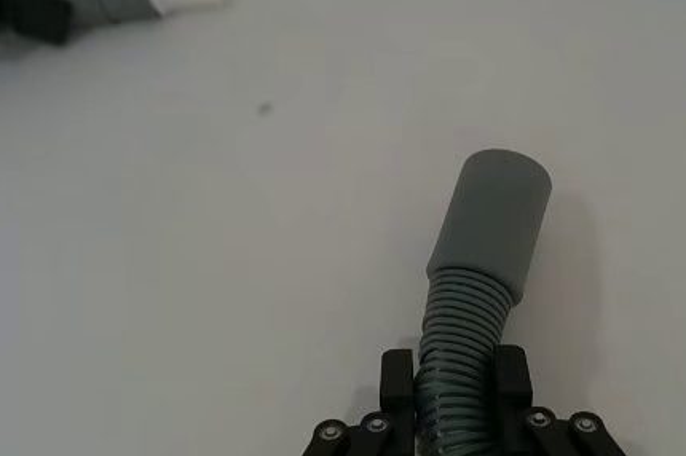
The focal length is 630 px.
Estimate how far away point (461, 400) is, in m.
0.17
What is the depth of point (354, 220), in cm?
19.9
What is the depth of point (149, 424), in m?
0.18
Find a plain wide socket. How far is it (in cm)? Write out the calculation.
Position in the image: (492, 214)
Opposite edges: (448, 207), (538, 236)
Apparent size = √((538 - 448)² + (236 - 207)²) = 95 px
True size ≈ 2.8 cm
Distance = focal length · true size / apparent size = 630 · 2.8 / 95 = 18.6 cm
